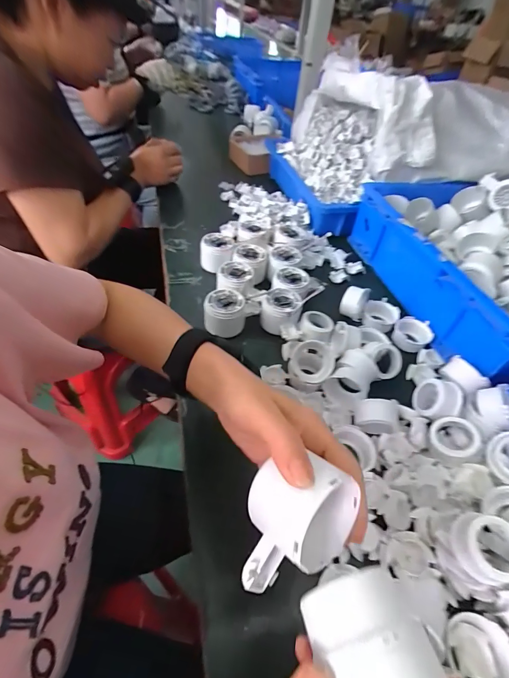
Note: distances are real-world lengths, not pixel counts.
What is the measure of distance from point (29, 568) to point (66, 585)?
54mm

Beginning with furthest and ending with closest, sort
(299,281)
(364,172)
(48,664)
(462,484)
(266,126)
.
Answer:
(266,126) → (364,172) → (299,281) → (462,484) → (48,664)

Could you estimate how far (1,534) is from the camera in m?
0.198

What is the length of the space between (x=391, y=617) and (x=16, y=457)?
0.752 ft

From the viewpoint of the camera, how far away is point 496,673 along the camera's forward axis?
268 mm

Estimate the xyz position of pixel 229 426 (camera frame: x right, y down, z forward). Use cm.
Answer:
(-2.0, 7.1, 26.8)

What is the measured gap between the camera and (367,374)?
1.433ft

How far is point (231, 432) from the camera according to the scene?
0.886ft

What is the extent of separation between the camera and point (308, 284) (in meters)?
0.527

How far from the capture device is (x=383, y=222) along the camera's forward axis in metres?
0.584

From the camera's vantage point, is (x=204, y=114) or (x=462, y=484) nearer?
(x=462, y=484)

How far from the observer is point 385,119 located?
60.2 centimetres

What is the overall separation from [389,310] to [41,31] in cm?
72.1

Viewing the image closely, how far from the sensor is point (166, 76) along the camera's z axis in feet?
3.628

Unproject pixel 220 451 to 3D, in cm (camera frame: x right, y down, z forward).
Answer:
(-5.5, 18.3, 53.9)

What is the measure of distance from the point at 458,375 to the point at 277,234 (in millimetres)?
378

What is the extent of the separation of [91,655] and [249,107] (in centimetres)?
142.0

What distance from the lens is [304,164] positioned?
743mm

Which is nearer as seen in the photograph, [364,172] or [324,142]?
[364,172]

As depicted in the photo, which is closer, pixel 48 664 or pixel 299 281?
pixel 48 664

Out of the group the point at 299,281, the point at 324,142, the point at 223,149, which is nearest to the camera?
the point at 299,281

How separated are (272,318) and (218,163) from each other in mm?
929

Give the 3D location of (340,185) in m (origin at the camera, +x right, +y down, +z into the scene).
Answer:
(0.188, -0.335, 0.728)
